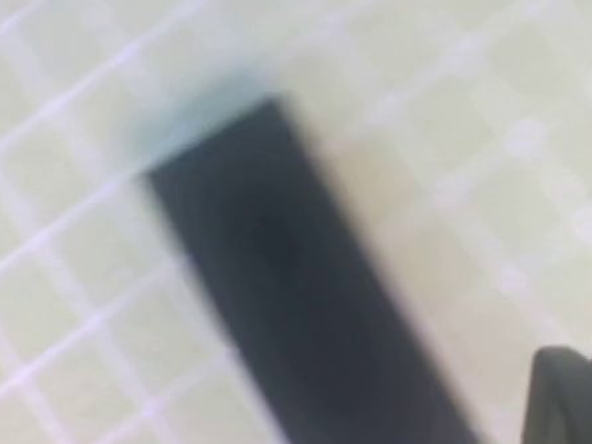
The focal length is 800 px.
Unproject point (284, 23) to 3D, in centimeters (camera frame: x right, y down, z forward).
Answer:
(-0.5, -8.9, 37.0)

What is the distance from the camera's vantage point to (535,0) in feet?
1.174

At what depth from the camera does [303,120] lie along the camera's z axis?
36.3cm

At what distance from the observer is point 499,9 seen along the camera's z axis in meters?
0.359

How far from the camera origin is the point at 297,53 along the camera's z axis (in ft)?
1.205

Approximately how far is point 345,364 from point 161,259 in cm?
10.1

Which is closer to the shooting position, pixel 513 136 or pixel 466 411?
pixel 466 411

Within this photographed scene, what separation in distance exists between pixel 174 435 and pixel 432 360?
120 millimetres

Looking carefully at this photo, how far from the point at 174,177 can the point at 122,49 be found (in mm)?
83

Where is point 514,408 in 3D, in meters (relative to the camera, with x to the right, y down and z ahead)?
(0.092, 0.079, 0.340)

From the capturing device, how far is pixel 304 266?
12.57 inches

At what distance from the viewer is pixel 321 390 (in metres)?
0.313

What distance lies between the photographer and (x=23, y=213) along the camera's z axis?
1.217 ft

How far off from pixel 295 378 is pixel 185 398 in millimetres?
64

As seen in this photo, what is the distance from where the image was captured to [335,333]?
31.5 centimetres

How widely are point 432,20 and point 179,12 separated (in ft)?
0.374

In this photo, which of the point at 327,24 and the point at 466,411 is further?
the point at 327,24

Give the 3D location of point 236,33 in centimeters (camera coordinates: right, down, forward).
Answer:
(-2.7, -8.5, 37.2)

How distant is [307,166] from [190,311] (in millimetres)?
87

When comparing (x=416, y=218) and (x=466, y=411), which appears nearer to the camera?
(x=466, y=411)

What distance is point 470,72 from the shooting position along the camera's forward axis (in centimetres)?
35.8
